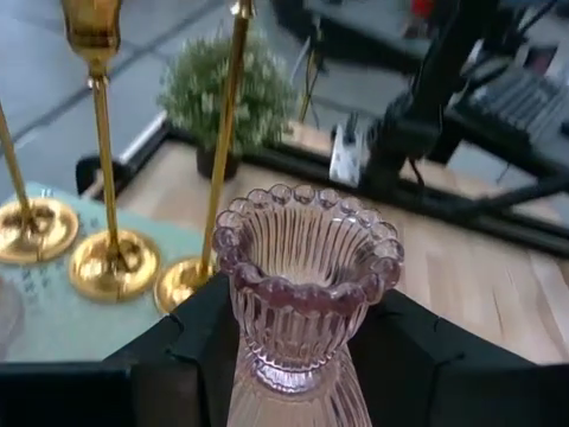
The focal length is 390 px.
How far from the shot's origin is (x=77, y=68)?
2.37 meters

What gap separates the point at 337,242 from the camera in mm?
95

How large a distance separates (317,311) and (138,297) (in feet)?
0.74

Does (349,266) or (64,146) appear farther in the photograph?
(64,146)

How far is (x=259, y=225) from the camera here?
9.1 cm

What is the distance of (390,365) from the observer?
0.08 meters

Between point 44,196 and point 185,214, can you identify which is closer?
point 44,196

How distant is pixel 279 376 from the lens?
0.326ft

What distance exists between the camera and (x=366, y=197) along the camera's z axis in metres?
0.65

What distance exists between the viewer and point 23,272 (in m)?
0.26

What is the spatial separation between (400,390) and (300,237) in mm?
41

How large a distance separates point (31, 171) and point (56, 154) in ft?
0.50

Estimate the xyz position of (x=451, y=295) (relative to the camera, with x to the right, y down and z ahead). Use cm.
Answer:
(22.4, 11.2, 53.3)

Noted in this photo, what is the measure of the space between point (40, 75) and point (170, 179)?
222.1 centimetres

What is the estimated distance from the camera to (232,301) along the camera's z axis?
85 mm

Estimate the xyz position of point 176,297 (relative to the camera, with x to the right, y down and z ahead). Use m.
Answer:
(-0.077, 0.059, 0.267)

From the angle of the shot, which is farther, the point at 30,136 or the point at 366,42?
the point at 30,136
